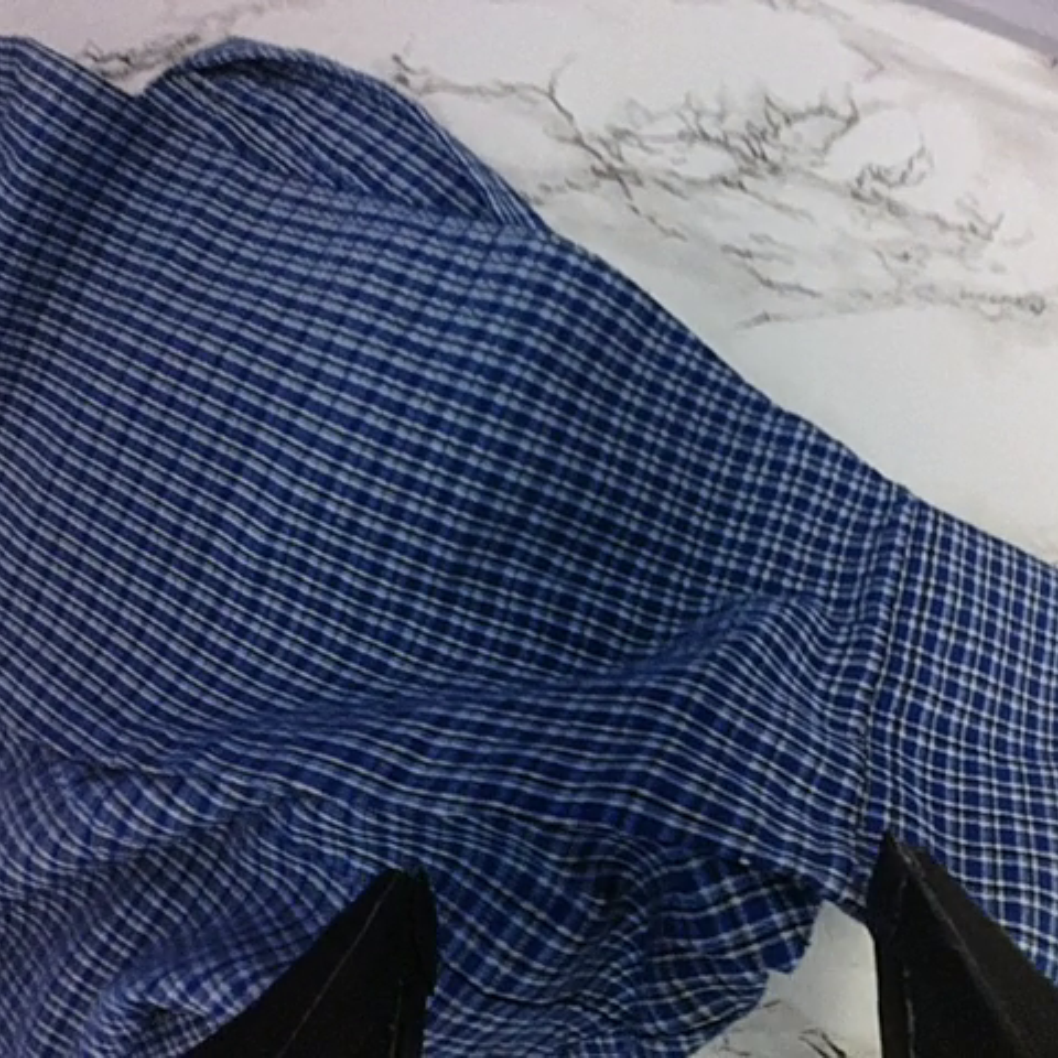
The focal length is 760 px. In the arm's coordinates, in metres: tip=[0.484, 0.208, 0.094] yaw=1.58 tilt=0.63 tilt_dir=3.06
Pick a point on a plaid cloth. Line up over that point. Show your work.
Plaid cloth: pixel (375, 545)
Going straight down, the gripper lands at: (627, 861)
Offset right in the image ≈ -0.054 m
Offset up in the image ≈ 0.060 m
Image right, in the arm's axes = (cos(yaw), sin(yaw)) = (cos(1.58), sin(1.58)) = (-0.009, 1.000)
Image up, in the arm's axes = (-sin(yaw), cos(yaw)) = (-1.000, -0.009)
Move = offset right × image right + offset up × image up = -0.054 × (-0.009, 1.000) + 0.060 × (-1.000, -0.009) = (-0.060, -0.055) m
Target = tip + move = (0.484, 0.208) + (-0.060, -0.055) = (0.424, 0.153) m
Distance to move = √((-0.060)² + (-0.055)²) = 0.081 m
Lined up before moving (within 0.02 m)? 0.081 ≥ 0.02, so no
